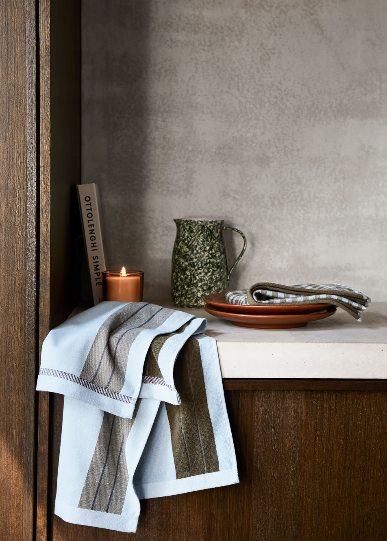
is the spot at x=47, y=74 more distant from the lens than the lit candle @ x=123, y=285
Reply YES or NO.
NO
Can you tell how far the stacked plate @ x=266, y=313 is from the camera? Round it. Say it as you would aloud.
One hundred forty-one centimetres
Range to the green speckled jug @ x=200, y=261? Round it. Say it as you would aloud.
One hundred sixty-two centimetres
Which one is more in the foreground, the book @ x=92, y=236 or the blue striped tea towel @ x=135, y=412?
The blue striped tea towel
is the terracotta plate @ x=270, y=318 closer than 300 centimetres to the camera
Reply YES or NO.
YES
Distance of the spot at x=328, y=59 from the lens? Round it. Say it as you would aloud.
One hundred seventy-four centimetres
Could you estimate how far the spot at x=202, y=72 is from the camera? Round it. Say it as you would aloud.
One hundred seventy-two centimetres
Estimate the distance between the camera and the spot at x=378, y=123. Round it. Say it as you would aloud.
One hundred seventy-seven centimetres
